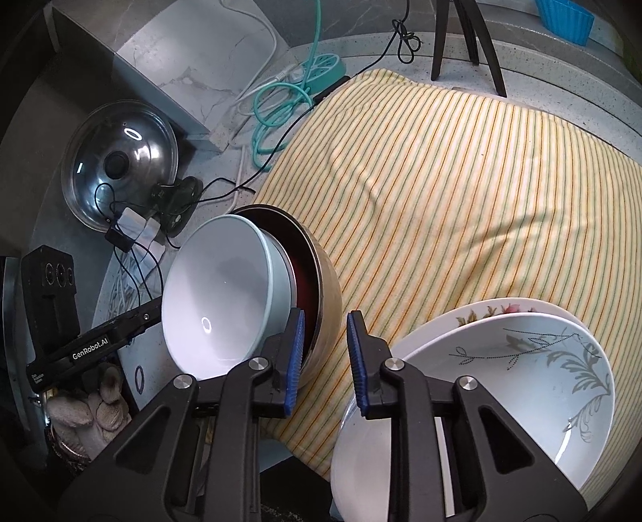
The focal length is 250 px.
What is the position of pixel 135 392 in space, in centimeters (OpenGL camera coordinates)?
(-38.7, -28.1, -34.3)

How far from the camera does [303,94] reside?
0.327 m

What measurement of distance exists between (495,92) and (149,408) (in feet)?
1.408

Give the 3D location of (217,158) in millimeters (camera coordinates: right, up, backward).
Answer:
(-214, 196, -443)

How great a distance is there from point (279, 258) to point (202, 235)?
0.070 m

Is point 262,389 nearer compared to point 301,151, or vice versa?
point 262,389

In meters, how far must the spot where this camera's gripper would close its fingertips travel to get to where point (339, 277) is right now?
0.078

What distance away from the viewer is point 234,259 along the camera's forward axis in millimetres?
151

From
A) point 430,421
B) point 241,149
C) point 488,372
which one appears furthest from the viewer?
point 241,149

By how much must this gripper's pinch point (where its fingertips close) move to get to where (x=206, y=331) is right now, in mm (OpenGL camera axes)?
(-80, -15, -19)

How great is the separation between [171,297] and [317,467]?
0.183 metres

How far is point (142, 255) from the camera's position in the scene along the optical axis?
1.273ft

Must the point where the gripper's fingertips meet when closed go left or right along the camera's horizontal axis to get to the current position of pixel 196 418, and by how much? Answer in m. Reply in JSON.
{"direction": "left", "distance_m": 0.040}

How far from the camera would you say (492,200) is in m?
0.161

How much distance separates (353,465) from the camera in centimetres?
10.3

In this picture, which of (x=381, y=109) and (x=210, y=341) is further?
(x=381, y=109)

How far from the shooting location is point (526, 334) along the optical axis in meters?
0.095

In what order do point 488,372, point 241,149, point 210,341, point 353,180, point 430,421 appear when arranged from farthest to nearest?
point 241,149 > point 353,180 > point 210,341 > point 488,372 > point 430,421

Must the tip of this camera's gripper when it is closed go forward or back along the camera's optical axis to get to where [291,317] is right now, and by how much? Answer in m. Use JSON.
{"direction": "back", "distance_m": 0.019}

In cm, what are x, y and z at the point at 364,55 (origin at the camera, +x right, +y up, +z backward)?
(8.0, 39.4, -36.4)

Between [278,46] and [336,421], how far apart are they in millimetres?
669

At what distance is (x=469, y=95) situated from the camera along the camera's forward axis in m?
0.205

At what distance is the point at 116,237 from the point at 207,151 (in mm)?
274

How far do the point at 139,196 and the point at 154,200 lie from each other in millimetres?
43

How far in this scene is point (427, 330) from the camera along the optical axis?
138 mm

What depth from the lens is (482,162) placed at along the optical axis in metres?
0.174
